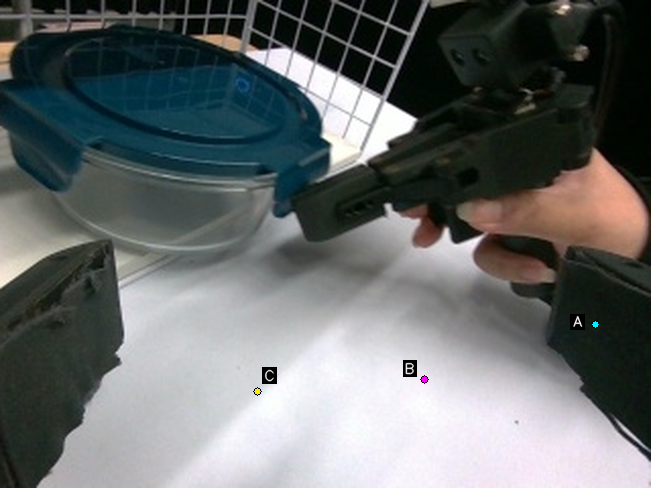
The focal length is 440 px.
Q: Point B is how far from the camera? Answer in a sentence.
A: Point B lies at roughly 23.7 centimetres from the camera.
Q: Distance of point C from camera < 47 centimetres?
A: yes
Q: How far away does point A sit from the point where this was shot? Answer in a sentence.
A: Point A is at a depth of 8.5 centimetres.
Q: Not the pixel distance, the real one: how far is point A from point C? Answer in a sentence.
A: A string stretched from point A to point C would measure 14.6 centimetres.
